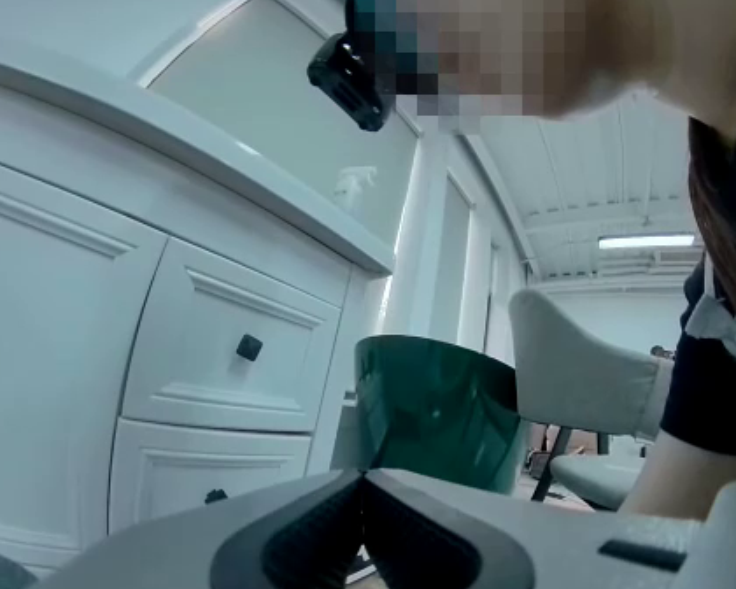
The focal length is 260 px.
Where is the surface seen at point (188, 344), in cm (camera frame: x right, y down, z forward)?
(-21.6, 5.4, 27.7)

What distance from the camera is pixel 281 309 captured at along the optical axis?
374 millimetres

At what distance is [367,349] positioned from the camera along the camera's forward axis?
889 mm

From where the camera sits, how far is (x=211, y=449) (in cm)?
27.1

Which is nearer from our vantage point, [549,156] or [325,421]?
[325,421]

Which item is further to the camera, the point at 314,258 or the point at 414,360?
the point at 414,360

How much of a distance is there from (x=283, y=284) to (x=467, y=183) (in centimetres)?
245.2

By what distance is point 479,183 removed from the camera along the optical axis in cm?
236.4

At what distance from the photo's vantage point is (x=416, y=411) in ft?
2.563

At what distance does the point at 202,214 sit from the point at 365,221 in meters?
1.227

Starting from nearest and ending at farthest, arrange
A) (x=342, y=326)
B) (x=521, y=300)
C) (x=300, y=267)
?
1. (x=300, y=267)
2. (x=342, y=326)
3. (x=521, y=300)

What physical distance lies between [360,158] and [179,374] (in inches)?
59.52

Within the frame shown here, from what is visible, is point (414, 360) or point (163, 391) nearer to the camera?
point (163, 391)

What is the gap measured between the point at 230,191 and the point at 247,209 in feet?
0.110

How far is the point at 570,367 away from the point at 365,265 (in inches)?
17.01

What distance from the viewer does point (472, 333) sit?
7.676 ft

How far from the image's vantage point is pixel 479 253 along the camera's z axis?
252.1 centimetres

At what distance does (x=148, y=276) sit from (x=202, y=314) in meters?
0.079

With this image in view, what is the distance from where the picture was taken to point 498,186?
8.004ft

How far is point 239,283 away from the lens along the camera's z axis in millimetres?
329

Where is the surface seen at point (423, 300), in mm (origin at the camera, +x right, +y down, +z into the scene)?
(332, 33, 1585)

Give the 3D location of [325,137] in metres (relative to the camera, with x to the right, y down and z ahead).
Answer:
(-0.212, -0.816, 1.299)

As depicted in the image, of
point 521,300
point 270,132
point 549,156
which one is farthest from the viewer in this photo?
point 549,156
